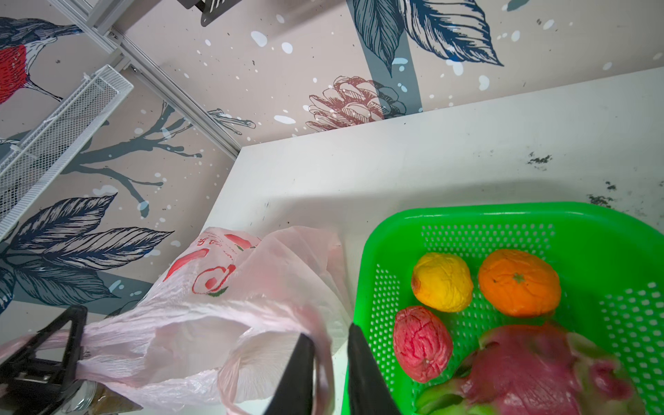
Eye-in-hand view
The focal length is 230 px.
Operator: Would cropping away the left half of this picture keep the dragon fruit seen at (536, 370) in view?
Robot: yes
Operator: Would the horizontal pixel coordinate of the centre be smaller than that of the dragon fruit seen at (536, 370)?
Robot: yes
